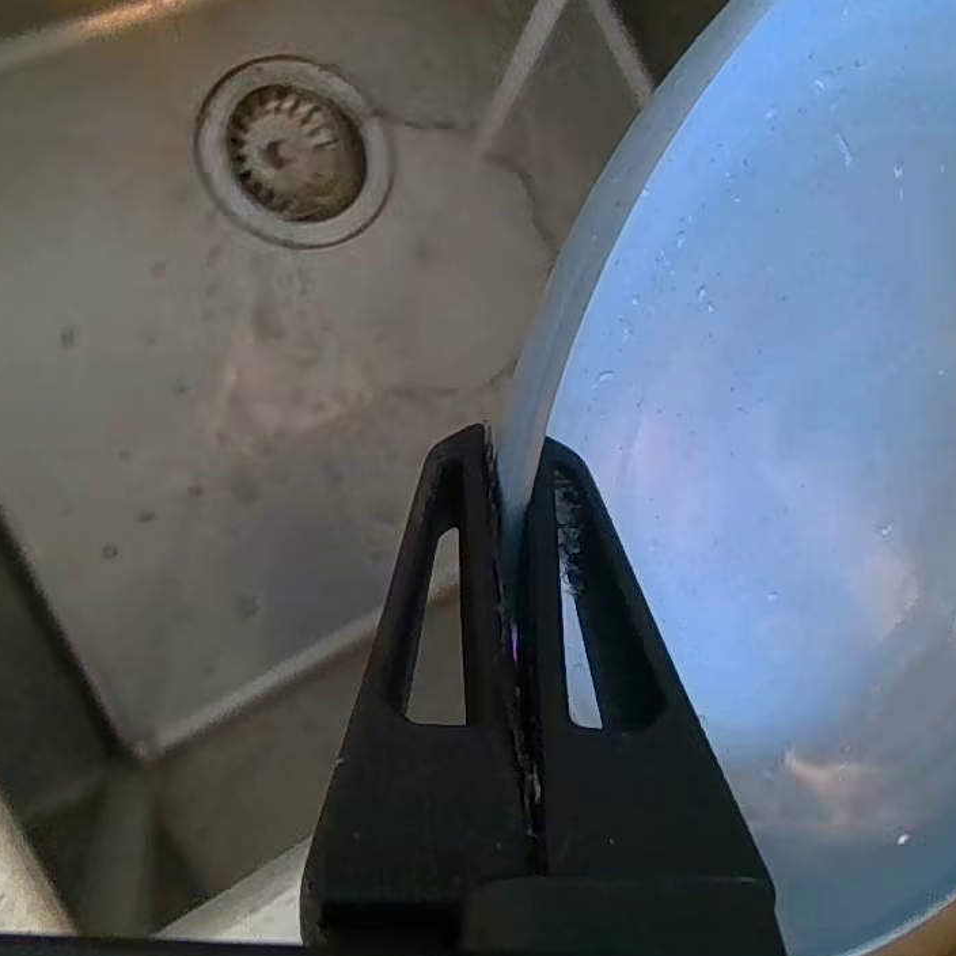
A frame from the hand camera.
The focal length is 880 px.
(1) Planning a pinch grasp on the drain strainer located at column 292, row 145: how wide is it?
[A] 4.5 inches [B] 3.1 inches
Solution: A
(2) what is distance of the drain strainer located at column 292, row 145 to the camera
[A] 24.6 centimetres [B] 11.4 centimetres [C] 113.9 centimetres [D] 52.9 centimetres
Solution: D
